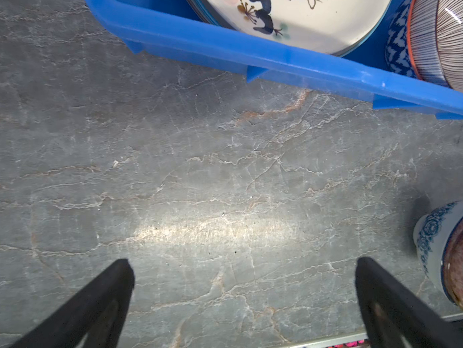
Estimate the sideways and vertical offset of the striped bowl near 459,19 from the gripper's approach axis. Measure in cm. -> right 22.3, up 9.1
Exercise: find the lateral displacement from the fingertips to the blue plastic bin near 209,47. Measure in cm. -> left 1.4
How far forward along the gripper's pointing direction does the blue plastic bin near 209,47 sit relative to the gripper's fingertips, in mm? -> 68
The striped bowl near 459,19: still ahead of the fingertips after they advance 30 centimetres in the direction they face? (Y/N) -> N.
